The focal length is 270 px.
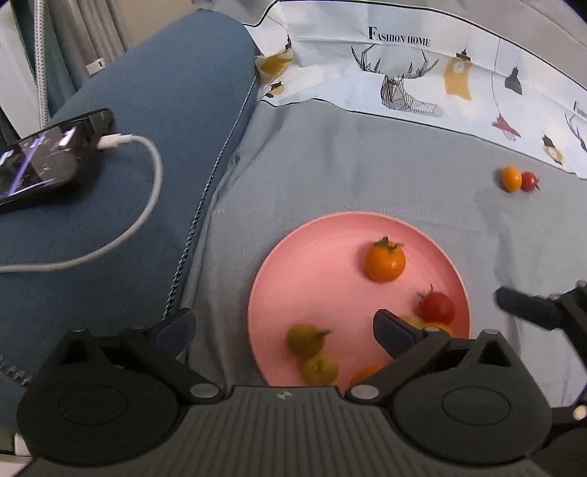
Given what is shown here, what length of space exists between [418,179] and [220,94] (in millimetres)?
268

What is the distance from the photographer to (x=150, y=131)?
0.604 ft

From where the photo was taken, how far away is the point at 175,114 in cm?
21.2

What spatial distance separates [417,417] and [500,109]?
635mm

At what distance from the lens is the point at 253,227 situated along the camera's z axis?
270 millimetres

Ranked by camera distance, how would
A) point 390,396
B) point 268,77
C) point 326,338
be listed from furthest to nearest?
point 268,77, point 326,338, point 390,396

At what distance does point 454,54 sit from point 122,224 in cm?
60.7

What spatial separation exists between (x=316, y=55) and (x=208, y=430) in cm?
57.7

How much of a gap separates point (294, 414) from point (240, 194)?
26.1 centimetres

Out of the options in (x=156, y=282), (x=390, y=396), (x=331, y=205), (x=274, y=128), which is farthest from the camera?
(x=274, y=128)

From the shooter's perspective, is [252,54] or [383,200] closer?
[383,200]

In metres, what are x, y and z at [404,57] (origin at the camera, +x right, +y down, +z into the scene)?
(0.224, -0.358, 0.392)

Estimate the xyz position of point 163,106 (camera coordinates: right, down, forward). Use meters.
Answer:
(-0.109, -0.122, 0.201)

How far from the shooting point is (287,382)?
0.192m

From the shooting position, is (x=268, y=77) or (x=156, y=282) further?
(x=268, y=77)

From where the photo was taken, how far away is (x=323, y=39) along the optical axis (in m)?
0.414

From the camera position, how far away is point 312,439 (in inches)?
1.75

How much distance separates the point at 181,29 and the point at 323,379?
0.476m

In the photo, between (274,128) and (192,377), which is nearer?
(192,377)

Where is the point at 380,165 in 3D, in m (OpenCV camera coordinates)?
(0.122, -0.104, 0.329)

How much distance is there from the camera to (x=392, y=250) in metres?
0.227

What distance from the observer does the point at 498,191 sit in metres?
0.302

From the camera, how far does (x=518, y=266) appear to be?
0.240 meters
